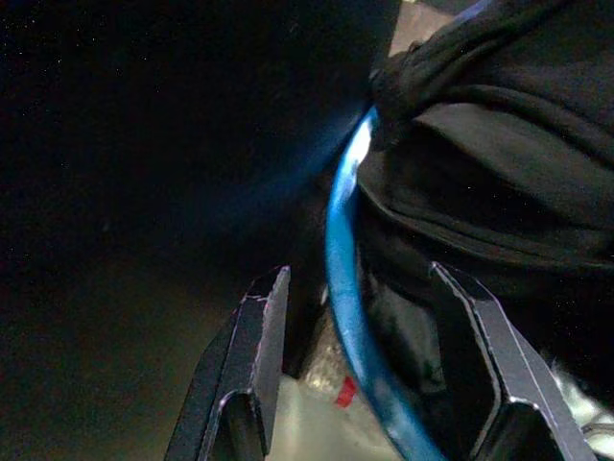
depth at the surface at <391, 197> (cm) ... 19.1
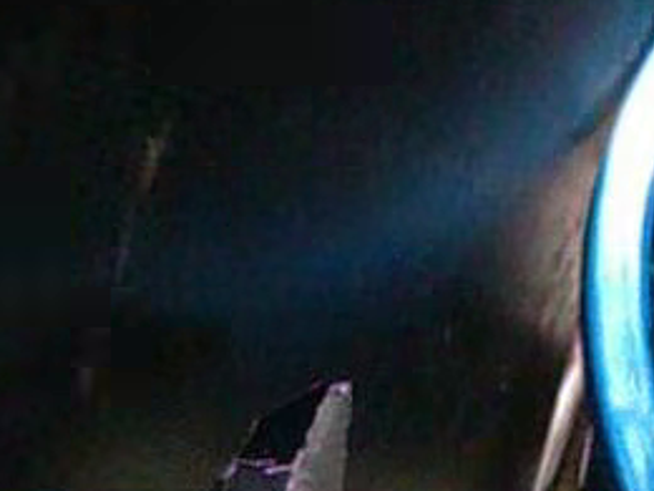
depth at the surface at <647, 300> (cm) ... 22.4
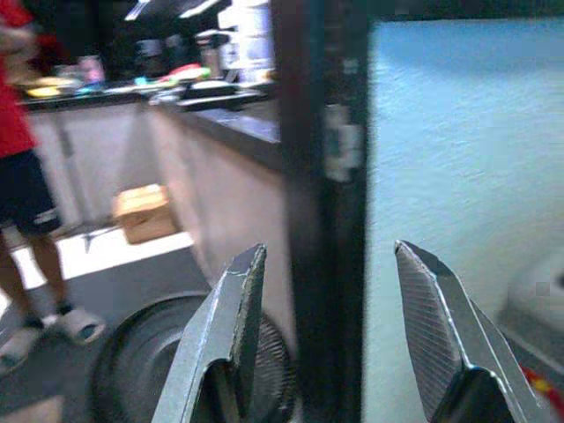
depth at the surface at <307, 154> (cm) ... 35.5
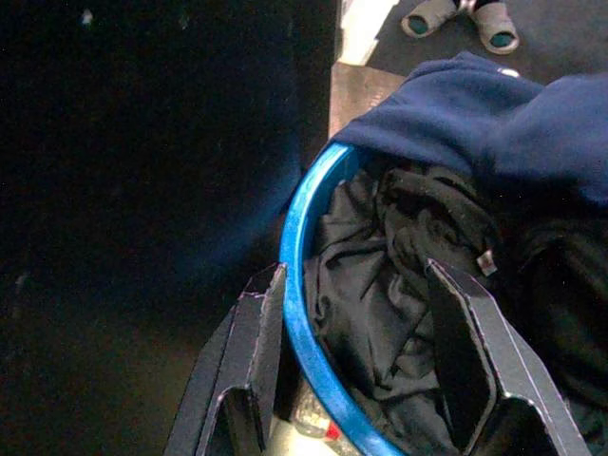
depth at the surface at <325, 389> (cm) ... 20.2
